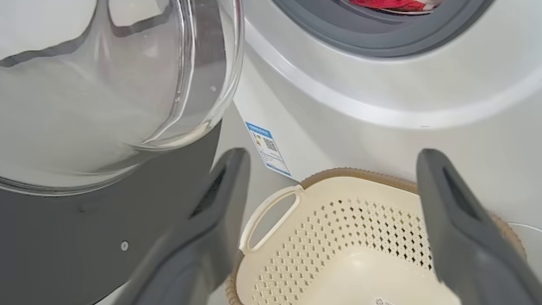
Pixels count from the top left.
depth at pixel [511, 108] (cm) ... 33.1
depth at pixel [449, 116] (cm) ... 39.7
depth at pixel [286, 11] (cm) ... 47.9
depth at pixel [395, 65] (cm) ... 41.4
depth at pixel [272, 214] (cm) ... 57.7
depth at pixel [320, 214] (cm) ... 58.2
